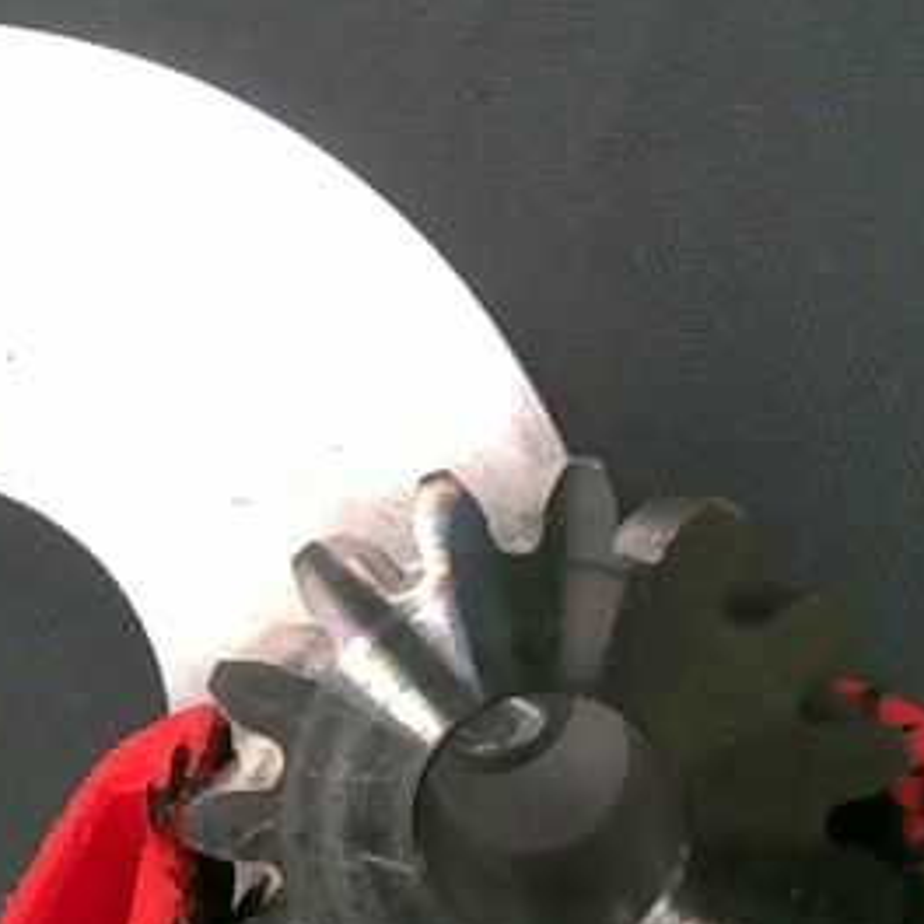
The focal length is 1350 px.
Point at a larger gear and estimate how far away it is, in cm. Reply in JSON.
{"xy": [596, 876], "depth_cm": 7.9}
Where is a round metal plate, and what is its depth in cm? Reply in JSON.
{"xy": [68, 288], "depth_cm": 12.7}
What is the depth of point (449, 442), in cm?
12.9
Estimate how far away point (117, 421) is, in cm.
12.7
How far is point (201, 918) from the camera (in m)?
0.079
